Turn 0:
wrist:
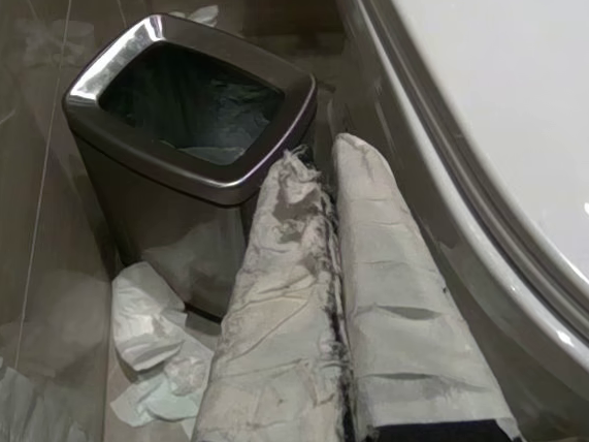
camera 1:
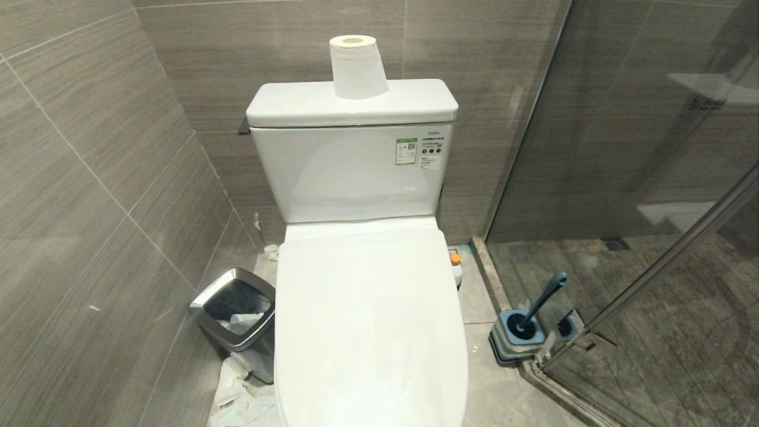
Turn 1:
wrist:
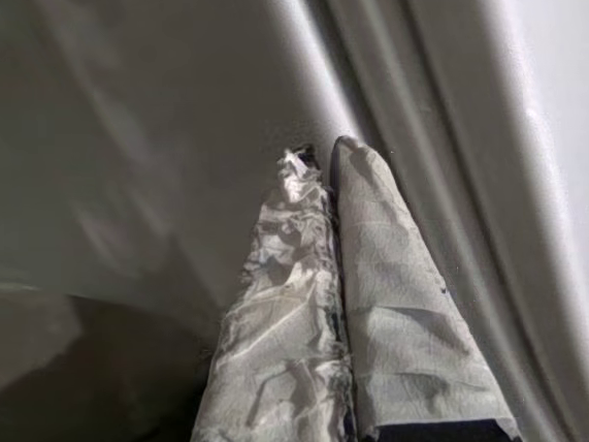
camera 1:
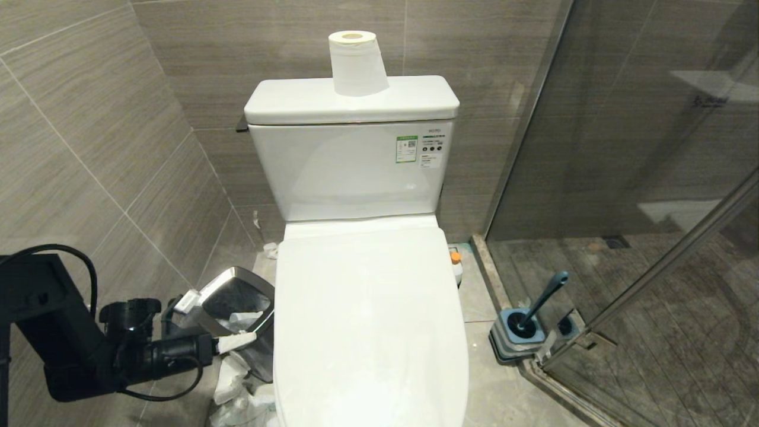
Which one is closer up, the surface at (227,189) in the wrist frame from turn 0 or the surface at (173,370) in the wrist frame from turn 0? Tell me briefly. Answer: the surface at (227,189) in the wrist frame from turn 0
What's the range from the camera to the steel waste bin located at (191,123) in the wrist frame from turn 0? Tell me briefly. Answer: Maybe 73.8cm.
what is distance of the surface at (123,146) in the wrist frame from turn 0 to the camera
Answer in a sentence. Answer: It's roughly 58.2cm from the lens.
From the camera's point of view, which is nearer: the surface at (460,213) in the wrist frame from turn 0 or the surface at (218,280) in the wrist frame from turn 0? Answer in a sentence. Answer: The surface at (460,213) in the wrist frame from turn 0 is nearer the lens.
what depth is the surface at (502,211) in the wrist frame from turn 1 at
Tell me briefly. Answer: Approximately 17.7cm.
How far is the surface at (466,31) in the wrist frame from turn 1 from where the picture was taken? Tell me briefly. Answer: Around 15.2cm.
